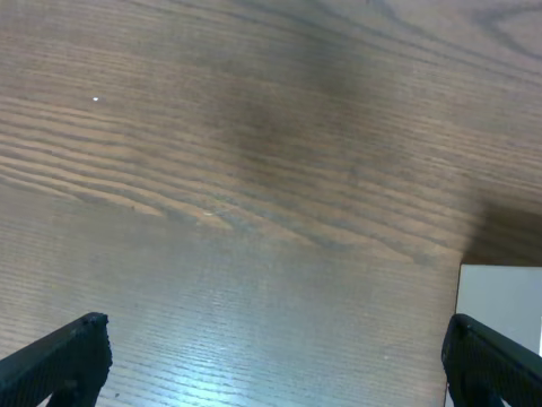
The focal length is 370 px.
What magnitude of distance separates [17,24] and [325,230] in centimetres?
34.8

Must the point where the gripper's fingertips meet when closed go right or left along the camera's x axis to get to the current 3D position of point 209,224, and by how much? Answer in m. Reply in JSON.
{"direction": "left", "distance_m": 0.053}

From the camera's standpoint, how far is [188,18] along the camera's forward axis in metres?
0.351

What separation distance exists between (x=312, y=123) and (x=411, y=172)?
101mm

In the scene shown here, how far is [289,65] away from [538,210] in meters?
0.267

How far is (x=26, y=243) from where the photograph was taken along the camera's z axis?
314 millimetres

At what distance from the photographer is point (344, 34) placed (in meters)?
0.353

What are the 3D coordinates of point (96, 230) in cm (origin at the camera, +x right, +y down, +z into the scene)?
(-15.1, 2.3, 31.8)

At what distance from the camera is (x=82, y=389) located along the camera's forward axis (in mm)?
84

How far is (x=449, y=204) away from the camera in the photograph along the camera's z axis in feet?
1.087

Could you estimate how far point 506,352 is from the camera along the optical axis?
0.234ft

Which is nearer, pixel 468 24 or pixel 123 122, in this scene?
pixel 123 122

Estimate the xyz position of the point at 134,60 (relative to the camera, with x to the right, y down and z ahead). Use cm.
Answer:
(-12.8, -13.4, 34.3)

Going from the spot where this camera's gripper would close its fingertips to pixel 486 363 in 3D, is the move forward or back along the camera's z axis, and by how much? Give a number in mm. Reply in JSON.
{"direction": "back", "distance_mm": 19}

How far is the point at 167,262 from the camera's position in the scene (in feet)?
1.036

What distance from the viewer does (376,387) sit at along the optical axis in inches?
12.05

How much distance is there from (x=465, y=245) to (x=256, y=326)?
0.650ft

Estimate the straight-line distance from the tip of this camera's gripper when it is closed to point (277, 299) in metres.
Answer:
0.224

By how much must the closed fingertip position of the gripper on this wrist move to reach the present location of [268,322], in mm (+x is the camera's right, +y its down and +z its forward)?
(-2, 67, 216)

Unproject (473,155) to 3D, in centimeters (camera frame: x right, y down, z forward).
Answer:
(18.9, -4.5, 33.9)

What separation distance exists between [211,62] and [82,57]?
121 millimetres

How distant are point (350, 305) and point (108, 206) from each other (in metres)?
0.227

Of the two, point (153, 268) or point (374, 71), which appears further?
point (374, 71)

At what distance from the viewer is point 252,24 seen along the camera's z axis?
0.352m
